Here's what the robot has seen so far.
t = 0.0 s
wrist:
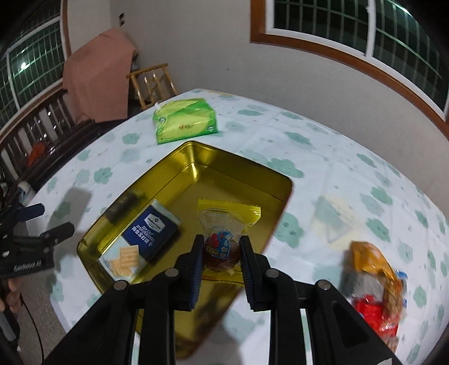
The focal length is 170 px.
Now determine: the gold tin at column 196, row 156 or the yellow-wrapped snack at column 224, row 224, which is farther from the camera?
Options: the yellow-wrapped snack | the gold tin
the gold tin
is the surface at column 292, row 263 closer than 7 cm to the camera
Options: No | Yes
No
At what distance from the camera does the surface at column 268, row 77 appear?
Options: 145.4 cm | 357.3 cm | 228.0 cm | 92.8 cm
92.8 cm
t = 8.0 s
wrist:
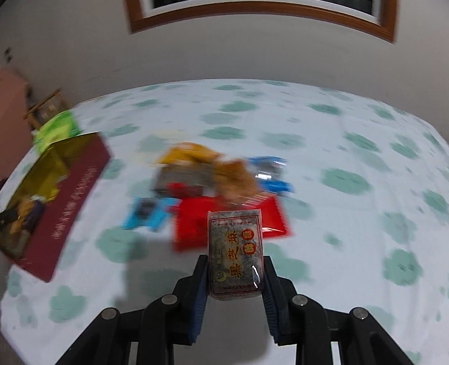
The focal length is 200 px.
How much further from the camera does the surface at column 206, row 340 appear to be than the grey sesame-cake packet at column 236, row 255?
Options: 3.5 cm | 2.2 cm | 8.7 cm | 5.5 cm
2.2 cm
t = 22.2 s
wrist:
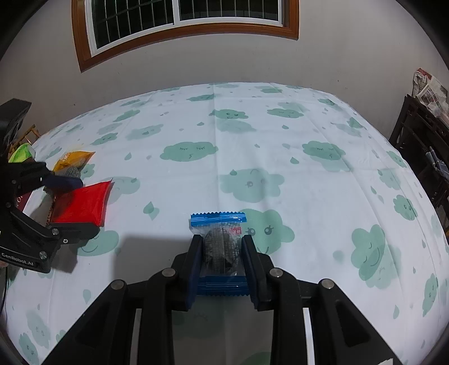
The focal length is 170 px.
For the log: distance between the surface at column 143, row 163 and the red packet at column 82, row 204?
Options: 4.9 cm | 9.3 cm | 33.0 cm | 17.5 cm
9.3 cm
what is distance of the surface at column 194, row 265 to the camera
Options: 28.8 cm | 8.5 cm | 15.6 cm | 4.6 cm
8.5 cm
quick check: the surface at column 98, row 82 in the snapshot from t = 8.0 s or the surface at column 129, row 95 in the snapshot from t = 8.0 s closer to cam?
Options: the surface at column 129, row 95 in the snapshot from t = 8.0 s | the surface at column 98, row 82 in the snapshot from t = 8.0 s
the surface at column 129, row 95 in the snapshot from t = 8.0 s
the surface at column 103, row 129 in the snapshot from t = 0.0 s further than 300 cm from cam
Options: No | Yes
No
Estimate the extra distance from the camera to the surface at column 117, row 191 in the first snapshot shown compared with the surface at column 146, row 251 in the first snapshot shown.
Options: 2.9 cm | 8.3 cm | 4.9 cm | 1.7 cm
8.3 cm
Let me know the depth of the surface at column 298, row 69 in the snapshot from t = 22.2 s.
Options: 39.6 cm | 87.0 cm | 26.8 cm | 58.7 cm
87.0 cm
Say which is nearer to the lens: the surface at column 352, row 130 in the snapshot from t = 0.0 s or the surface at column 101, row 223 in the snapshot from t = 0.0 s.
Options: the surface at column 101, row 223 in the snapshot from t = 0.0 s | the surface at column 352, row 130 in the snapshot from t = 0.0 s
the surface at column 101, row 223 in the snapshot from t = 0.0 s
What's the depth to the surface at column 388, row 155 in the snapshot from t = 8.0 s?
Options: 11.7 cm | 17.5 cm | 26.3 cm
26.3 cm
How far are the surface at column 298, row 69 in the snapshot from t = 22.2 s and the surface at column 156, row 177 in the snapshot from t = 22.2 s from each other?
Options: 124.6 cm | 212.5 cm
124.6 cm
